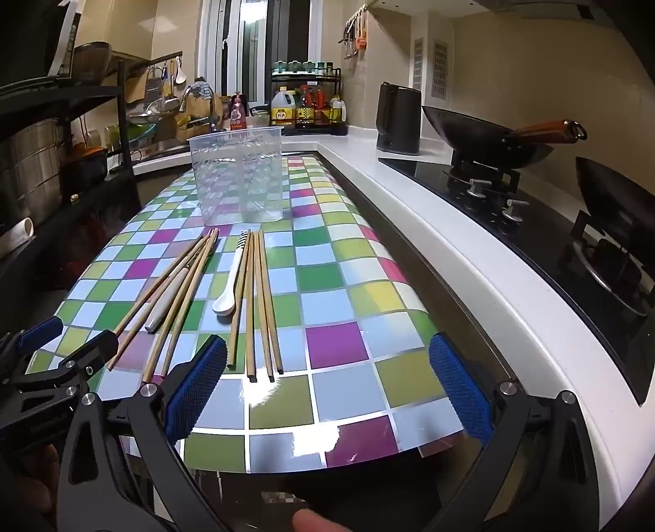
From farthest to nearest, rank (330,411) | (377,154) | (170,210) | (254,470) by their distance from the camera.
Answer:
1. (377,154)
2. (170,210)
3. (330,411)
4. (254,470)

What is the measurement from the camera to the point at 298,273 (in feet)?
0.962

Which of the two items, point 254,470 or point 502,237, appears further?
point 502,237

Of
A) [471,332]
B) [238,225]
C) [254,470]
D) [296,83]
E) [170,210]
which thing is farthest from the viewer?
[296,83]

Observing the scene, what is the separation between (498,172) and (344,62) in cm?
115.0

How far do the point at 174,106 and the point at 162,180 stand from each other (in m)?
0.633

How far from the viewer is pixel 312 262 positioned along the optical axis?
31.1 cm

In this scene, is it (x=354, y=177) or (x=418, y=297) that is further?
(x=354, y=177)

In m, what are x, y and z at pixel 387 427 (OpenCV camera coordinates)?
(0.042, 0.111, 0.146)

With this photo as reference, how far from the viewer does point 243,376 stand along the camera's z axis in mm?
181

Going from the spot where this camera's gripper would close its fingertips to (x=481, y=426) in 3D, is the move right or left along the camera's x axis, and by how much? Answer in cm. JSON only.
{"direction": "right", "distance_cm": 4.9}

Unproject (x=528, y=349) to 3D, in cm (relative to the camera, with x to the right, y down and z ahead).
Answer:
(15.9, 6.4, 14.3)

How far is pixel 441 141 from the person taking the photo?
3.157 ft

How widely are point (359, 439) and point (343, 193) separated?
1.568ft

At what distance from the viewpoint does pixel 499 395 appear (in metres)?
0.060

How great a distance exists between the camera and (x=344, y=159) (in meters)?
0.600

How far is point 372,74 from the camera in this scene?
865 mm

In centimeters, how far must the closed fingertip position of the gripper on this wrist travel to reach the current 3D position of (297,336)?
9.6

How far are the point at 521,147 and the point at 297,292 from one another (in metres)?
0.473

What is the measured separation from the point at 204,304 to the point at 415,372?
0.710 feet

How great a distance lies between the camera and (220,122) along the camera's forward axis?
1177 millimetres

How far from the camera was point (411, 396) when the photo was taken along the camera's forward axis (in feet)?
0.542

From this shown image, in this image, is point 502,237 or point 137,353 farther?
point 502,237

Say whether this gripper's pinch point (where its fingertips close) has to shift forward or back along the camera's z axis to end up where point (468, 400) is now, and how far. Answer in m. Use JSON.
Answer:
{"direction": "back", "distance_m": 0.059}

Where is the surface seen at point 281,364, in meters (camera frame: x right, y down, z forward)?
(-0.037, 0.077, 0.191)

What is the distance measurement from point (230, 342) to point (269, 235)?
20.3cm

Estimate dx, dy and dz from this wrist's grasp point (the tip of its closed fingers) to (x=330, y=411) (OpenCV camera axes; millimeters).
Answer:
(1, 66, 30)
